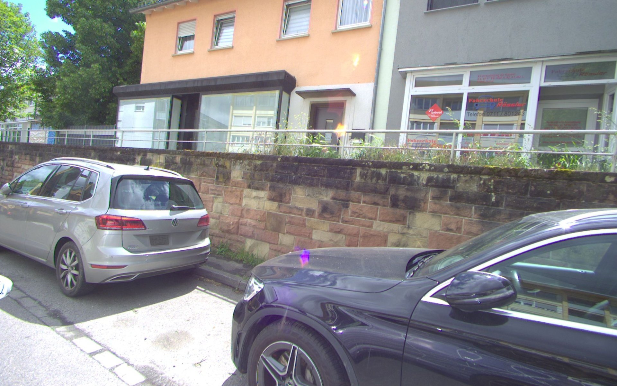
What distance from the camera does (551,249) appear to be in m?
1.48

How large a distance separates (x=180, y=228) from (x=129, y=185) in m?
0.78

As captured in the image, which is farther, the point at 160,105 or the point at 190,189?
the point at 160,105

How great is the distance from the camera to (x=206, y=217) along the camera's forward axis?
4.69 meters

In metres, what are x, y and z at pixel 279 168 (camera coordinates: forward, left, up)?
(5.30, 0.51, 0.54)

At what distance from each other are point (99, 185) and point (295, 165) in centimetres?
267

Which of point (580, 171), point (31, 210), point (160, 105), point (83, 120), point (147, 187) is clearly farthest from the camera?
point (83, 120)

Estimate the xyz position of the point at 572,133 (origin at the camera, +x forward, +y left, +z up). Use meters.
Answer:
(3.49, -2.88, 0.72)

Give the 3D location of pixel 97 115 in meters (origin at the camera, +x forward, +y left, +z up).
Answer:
(14.78, 9.90, 3.85)

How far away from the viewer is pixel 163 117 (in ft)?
40.0

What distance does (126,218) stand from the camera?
3601 mm

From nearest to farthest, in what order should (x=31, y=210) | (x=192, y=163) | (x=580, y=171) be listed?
(x=580, y=171) < (x=31, y=210) < (x=192, y=163)

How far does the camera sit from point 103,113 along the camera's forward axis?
15713 millimetres

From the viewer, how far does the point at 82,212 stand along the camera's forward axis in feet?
11.9

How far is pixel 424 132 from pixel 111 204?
3.97 metres

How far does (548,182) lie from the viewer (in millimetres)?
3464

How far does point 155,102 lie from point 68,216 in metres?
10.1

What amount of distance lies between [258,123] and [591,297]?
9699 mm

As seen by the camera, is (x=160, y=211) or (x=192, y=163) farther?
(x=192, y=163)

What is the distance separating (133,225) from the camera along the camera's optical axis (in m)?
3.68

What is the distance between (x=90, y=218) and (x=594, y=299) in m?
4.77

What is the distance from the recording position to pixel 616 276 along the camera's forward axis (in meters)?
2.32

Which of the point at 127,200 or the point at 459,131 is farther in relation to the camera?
the point at 459,131
